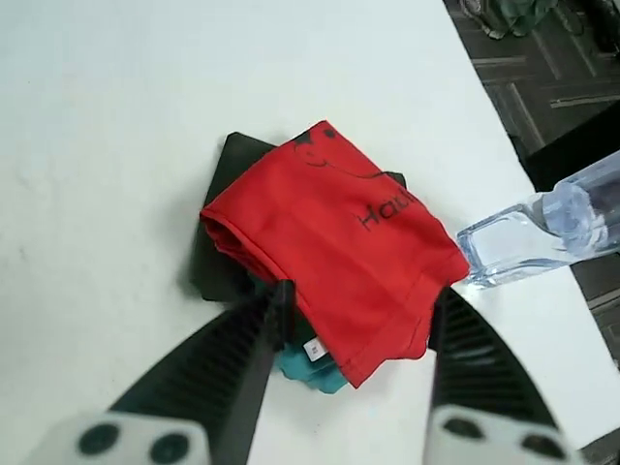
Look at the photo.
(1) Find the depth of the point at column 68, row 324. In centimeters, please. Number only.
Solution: 29.6
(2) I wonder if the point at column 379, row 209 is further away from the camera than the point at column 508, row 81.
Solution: No.
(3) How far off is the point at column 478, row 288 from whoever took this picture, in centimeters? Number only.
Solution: 41.0
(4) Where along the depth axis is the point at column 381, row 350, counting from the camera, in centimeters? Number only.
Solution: 30.7
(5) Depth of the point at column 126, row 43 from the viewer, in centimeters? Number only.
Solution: 37.8
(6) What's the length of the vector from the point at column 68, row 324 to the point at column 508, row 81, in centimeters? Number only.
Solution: 173.0
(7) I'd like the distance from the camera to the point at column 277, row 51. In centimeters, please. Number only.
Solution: 42.7
